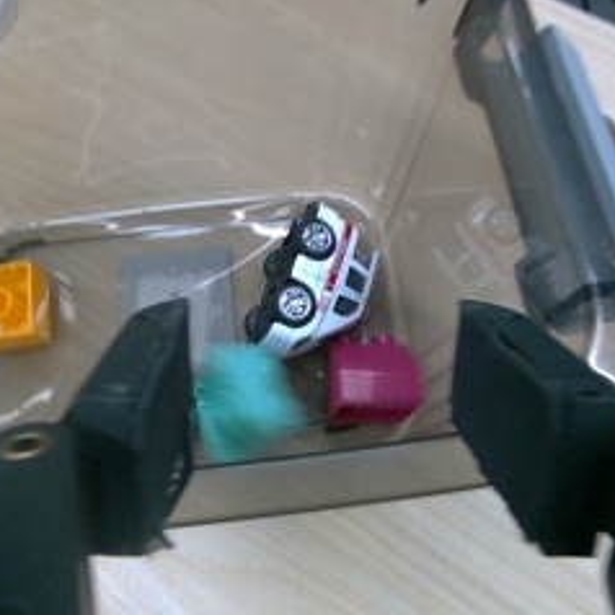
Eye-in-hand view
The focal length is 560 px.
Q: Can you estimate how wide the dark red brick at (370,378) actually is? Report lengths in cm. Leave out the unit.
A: 3.4
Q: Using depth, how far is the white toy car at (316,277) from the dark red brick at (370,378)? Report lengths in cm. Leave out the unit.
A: 4.2
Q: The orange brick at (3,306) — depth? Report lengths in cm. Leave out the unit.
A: 23.4
